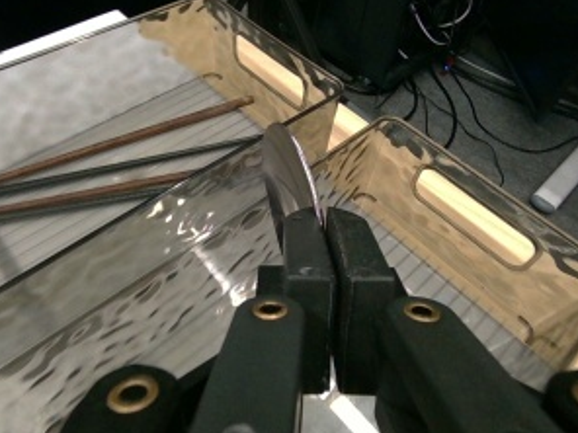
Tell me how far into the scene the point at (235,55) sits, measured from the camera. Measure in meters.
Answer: It's about 0.351m away.
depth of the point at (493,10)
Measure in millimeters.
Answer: Close to 1461mm.
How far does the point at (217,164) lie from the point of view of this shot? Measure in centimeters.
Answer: Roughly 22.8cm from the viewpoint.
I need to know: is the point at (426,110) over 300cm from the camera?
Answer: no
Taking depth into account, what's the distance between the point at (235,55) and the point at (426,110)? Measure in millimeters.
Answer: Looks like 1210mm.
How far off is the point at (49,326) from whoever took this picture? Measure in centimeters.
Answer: 21.5cm or so.
